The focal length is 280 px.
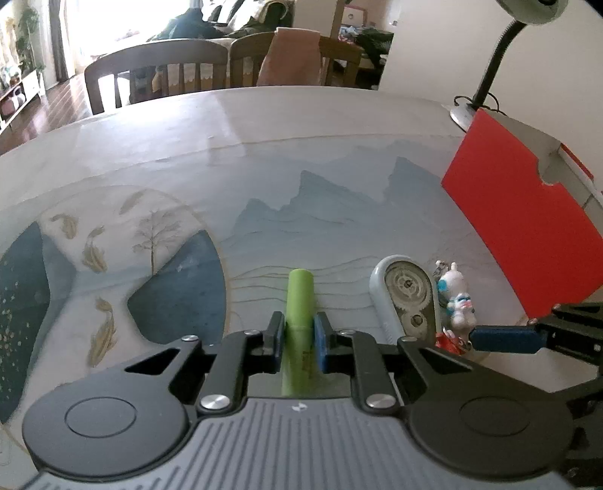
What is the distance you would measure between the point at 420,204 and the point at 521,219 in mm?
106

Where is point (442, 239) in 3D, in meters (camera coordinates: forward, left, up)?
(0.237, -0.133, 0.011)

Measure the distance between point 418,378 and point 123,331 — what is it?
165 millimetres

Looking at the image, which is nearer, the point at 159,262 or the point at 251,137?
the point at 159,262

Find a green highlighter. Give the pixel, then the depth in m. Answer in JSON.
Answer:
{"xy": [299, 297], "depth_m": 0.153}

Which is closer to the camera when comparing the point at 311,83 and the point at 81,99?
the point at 311,83

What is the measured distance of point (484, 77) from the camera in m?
0.402

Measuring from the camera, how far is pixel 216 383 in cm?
6.8

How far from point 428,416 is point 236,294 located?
0.144 metres

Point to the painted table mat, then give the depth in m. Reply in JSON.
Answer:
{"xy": [264, 211], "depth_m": 0.226}

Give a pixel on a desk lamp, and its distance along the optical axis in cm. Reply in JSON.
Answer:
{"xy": [485, 79], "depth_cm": 40.2}

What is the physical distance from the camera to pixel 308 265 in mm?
199

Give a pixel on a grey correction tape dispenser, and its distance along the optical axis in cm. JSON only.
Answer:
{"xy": [409, 297], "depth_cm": 17.7}

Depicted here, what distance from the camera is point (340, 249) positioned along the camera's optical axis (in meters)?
0.212

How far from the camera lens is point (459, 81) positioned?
0.641m

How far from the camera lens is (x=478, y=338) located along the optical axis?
5.63 inches

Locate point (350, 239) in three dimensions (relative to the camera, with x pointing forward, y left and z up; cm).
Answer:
(22.0, -4.1, 0.9)

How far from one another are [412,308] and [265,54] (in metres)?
0.853

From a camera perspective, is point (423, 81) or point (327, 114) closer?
point (327, 114)

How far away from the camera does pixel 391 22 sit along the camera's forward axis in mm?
3094

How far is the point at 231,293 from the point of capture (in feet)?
0.582

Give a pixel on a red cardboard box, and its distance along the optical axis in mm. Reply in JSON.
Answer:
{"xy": [519, 218], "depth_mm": 196}
